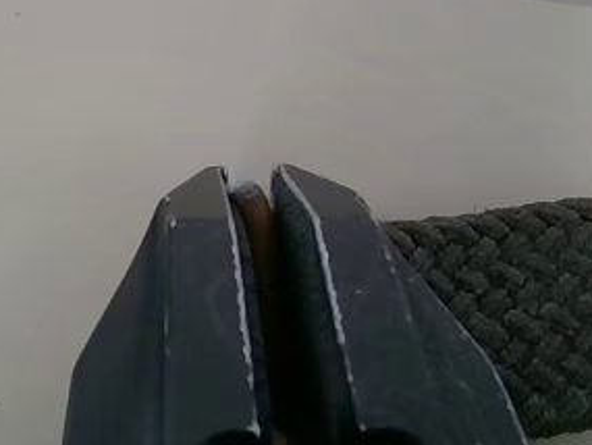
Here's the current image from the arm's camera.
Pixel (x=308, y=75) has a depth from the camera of 14.4 cm.
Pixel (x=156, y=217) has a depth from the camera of 8.1 cm.
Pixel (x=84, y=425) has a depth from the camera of 6.4 cm.
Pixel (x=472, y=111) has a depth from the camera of 14.1 cm.
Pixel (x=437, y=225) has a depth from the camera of 11.0 cm.
